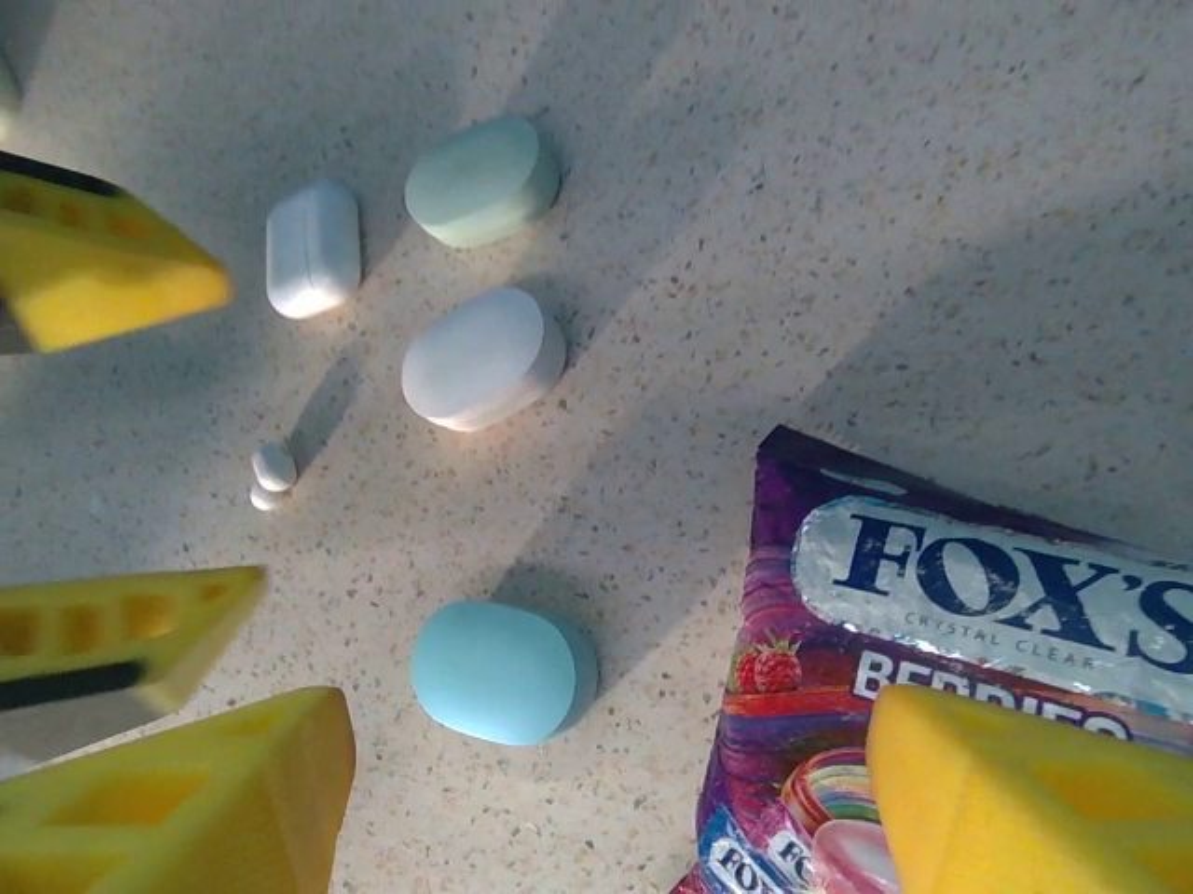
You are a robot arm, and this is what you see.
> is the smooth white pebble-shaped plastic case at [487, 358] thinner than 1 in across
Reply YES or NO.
NO
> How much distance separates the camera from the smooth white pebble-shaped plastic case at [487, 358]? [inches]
9.8 in
